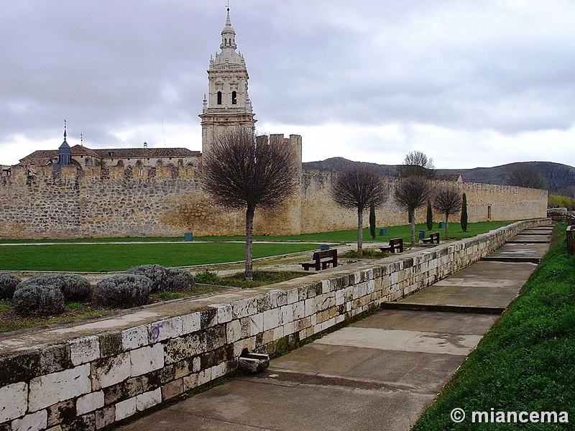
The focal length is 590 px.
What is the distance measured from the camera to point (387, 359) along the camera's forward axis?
6.15 m

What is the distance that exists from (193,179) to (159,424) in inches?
1017

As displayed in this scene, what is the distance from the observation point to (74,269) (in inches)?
516

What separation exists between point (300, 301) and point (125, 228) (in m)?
23.8

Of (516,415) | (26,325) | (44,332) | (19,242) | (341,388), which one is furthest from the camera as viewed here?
(19,242)

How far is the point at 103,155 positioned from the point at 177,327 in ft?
248

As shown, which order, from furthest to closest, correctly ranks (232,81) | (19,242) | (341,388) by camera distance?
(232,81) > (19,242) > (341,388)

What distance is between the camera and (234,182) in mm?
12367

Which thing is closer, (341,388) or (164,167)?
(341,388)

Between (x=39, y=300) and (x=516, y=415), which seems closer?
(x=516, y=415)

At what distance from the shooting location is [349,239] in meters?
25.9

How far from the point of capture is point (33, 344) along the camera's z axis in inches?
150

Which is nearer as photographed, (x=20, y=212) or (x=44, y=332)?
(x=44, y=332)

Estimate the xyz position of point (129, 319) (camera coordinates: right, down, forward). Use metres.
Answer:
(-1.29, 0.84, 4.76)

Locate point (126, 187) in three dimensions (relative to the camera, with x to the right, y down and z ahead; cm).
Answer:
(-806, -138, 2925)

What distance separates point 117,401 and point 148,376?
351 millimetres

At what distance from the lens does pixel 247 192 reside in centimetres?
1241

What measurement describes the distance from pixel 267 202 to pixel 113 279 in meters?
5.00

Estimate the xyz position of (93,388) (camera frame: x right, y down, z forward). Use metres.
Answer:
(-1.33, 1.18, 4.00)

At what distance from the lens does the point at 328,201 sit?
33562 mm

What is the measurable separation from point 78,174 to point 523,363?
28145 millimetres

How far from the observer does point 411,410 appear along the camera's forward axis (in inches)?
179

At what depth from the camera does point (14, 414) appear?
3457mm
